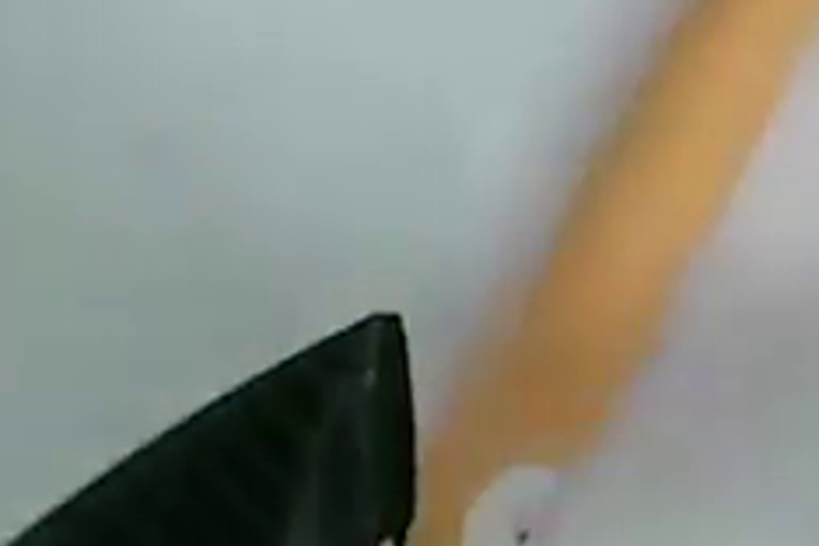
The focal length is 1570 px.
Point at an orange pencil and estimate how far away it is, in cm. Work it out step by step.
Location: (554, 365)
Edges: (509, 312), (634, 376)
Size in the image = √((634 - 509)² + (376 - 312)²) = 140 px
True size ≈ 1.4 cm
Distance from the camera = focal length · true size / size in the image = 1570 · 1.4 / 140 = 15.7 cm
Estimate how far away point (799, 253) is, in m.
0.15
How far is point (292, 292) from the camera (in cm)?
16.3
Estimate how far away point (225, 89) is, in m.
0.17
